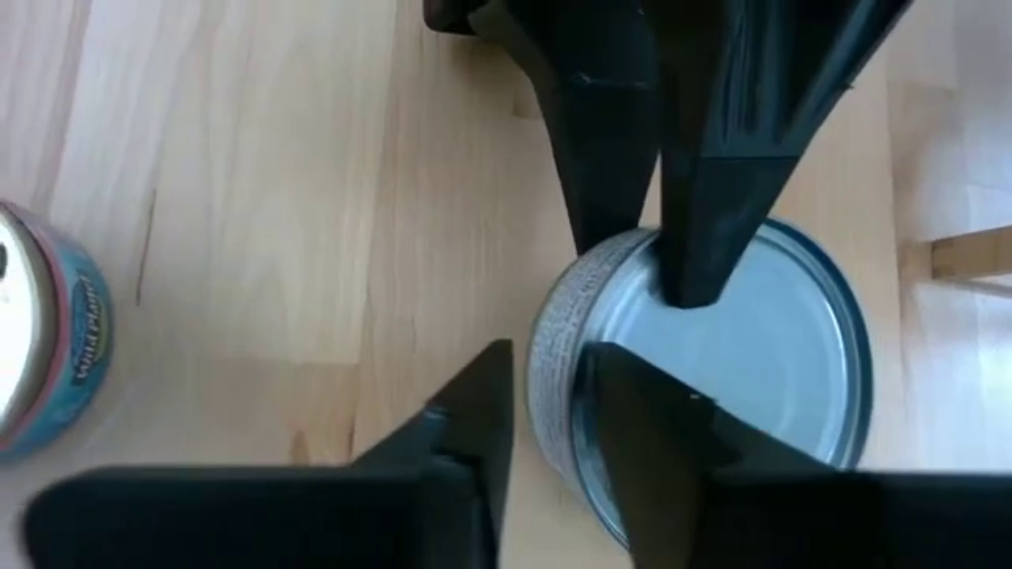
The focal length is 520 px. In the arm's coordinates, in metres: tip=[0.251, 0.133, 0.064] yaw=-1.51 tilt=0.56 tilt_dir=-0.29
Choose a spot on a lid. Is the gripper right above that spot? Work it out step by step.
Lid: pixel (26, 282)
Going straight down, the gripper lands at: (551, 371)
Offset right in the image ≈ -0.112 m
Offset up in the image ≈ 0.019 m
Image right, in the arm's axes = (cos(yaw), sin(yaw)) = (cos(-1.51), sin(-1.51)) = (0.061, -0.998)
Image up, in the arm's axes = (-sin(yaw), cos(yaw)) = (0.998, 0.061)
Move = offset right × image right + offset up × image up = -0.112 × (0.061, -0.998) + 0.019 × (0.998, 0.061) = (0.012, 0.113) m
New position = tip + move = (0.251, 0.133) + (0.012, 0.113) = (0.263, 0.246) m
Length of the move = √(0.012² + 0.113²) = 0.114 m
Lined up (within 0.02 m)? 0.114 ≥ 0.02, so no
